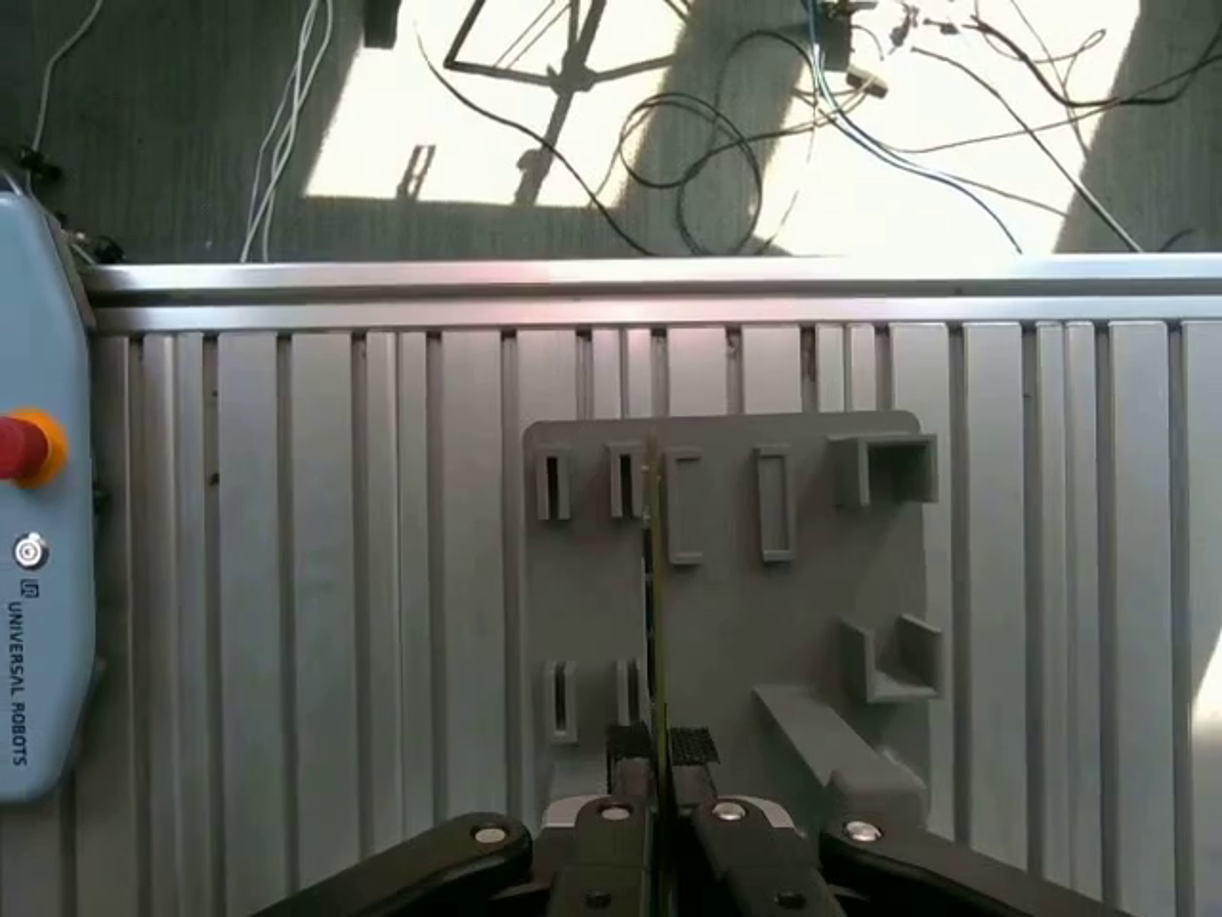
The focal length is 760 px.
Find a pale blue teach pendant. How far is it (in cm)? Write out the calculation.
Pixel: (39, 633)
Endpoints: (47, 213), (47, 793)
Span in the image = 793 - 213 = 580 px
Real span ≈ 28.3 cm
Depth = focal length · real span / span in the image = 760 · 28.3 / 580 = 37.1 cm
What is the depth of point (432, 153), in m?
1.242
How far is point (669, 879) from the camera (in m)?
0.122
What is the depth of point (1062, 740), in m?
0.397
